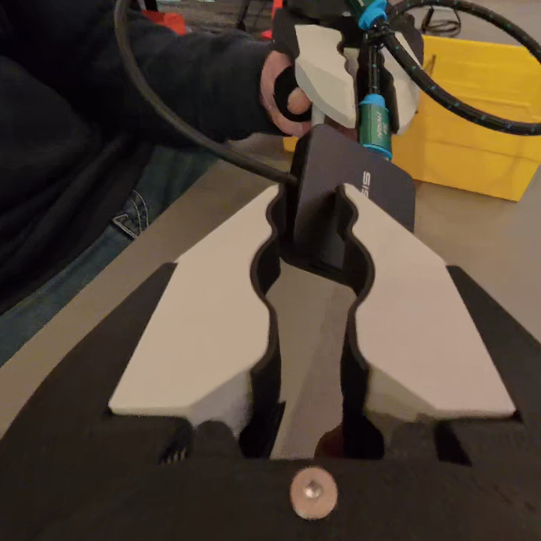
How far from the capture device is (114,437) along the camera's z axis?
0.066 metres

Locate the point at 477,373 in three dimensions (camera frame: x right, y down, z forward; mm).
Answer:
(37, 18, 68)

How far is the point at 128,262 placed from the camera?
331 millimetres

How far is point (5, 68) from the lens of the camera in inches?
12.78

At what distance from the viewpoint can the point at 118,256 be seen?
0.338 metres

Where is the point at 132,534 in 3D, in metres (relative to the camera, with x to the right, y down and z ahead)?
(-0.015, 0.030, 0.052)

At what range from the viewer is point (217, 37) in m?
0.347

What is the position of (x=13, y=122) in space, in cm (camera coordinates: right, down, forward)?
(-20.0, -12.0, 32.0)

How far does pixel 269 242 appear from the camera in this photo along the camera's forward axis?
102 mm

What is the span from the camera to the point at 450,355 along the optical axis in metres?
0.071

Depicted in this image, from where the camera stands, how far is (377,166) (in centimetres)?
16.2

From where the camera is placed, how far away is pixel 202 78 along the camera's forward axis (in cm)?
34.6
